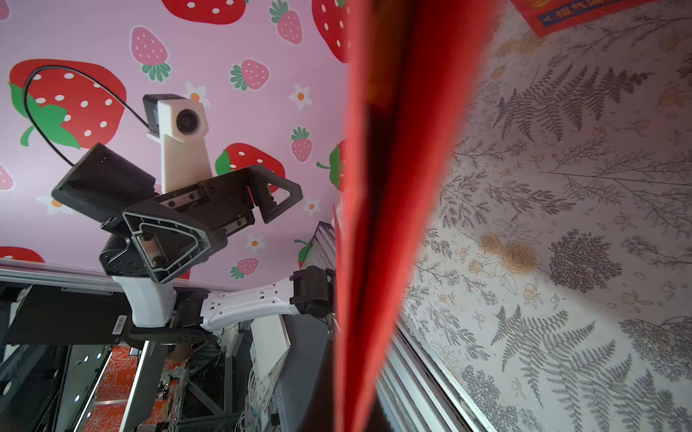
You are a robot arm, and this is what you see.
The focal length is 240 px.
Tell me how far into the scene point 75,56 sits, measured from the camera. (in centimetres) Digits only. 48.9
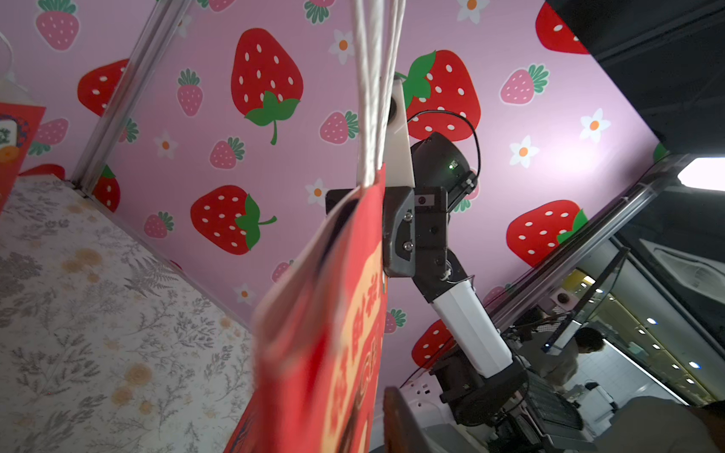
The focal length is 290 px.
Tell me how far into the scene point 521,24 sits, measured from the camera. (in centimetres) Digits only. 55.2
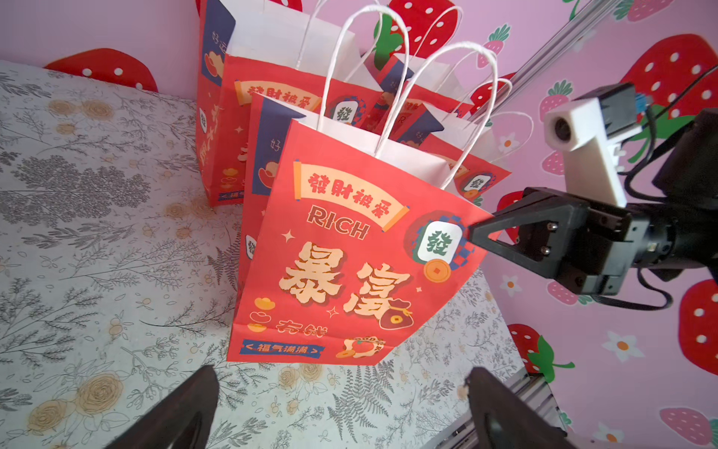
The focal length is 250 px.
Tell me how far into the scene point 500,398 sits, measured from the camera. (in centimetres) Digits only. 8.2
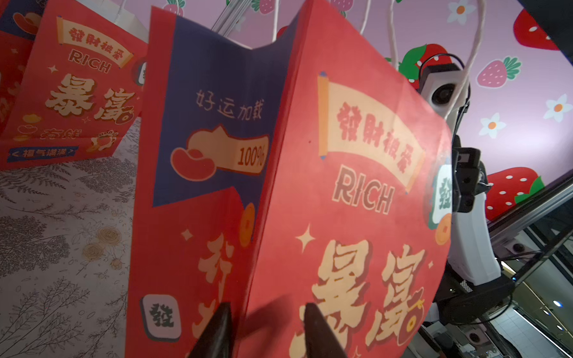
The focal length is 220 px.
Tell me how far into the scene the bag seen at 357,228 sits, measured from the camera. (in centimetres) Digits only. 11.3
